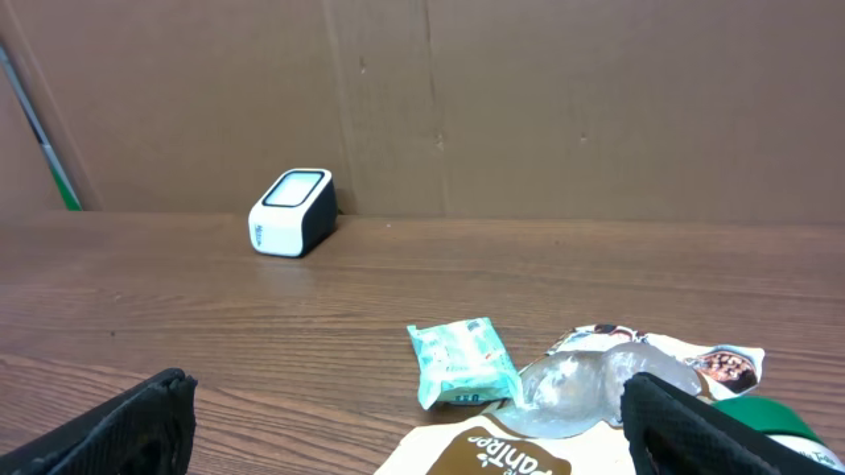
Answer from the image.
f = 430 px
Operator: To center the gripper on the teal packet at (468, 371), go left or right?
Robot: Right, as far as I can tell.
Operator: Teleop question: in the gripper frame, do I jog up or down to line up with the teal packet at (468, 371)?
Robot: Move the gripper down.
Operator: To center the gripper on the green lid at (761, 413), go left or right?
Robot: Right, as far as I can tell.
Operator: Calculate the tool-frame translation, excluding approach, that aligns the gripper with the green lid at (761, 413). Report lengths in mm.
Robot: Move the gripper 177 millimetres to the right and 104 millimetres down.
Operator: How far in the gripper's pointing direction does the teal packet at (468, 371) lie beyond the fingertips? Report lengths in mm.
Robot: About 167 millimetres along the axis.
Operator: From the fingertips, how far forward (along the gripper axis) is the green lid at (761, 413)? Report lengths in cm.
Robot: The green lid at (761, 413): 9.1 centimetres.
